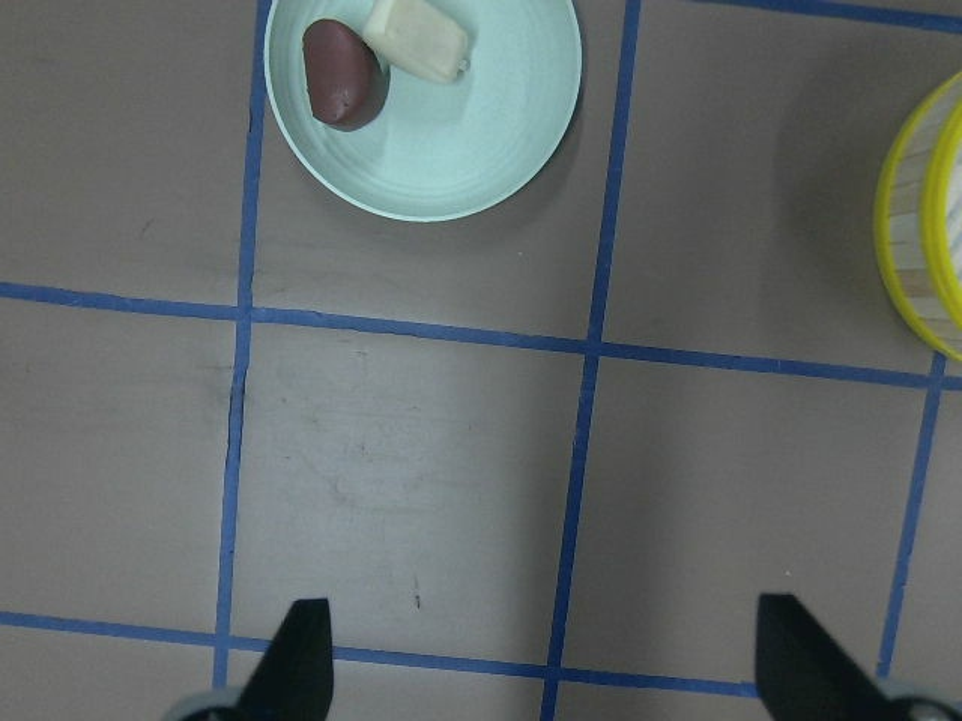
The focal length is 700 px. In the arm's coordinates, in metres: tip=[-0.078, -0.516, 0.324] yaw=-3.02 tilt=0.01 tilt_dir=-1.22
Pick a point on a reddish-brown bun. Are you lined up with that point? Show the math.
Reddish-brown bun: pixel (343, 72)
Spot straight below the gripper: (504, 399)
Offset right in the picture ≈ -0.096 m
Offset up in the picture ≈ 0.209 m
Picture right, in the arm's axes = (cos(yaw), sin(yaw)) = (cos(-3.02), sin(-3.02)) = (-0.993, -0.121)
Picture up, in the arm's axes = (-sin(yaw), cos(yaw)) = (0.121, -0.993)
Move = offset right * picture right + offset up * picture up = -0.096 * (-0.993, -0.121) + 0.209 * (0.121, -0.993) = (0.121, -0.196) m
Goal = tip + move = (-0.078, -0.516) + (0.121, -0.196) = (0.043, -0.712) m
Distance to move = sqrt(0.121^2 + (-0.196)^2) = 0.230 m
Lined up (within 0.02 m)? 0.230 >= 0.02, so no
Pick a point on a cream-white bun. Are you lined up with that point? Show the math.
Cream-white bun: pixel (421, 38)
Spot straight below the gripper: (504, 399)
Offset right in the picture ≈ -0.048 m
Offset up in the picture ≈ 0.231 m
Picture right, in the arm's axes = (cos(yaw), sin(yaw)) = (cos(-3.02), sin(-3.02)) = (-0.993, -0.121)
Picture up, in the arm's axes = (-sin(yaw), cos(yaw)) = (0.121, -0.993)
Move = offset right * picture right + offset up * picture up = -0.048 * (-0.993, -0.121) + 0.231 * (0.121, -0.993) = (0.076, -0.224) m
Goal = tip + move = (-0.078, -0.516) + (0.076, -0.224) = (-0.002, -0.740) m
Distance to move = sqrt(0.076^2 + (-0.224)^2) = 0.237 m
Lined up (within 0.02 m)? 0.237 >= 0.02, so no
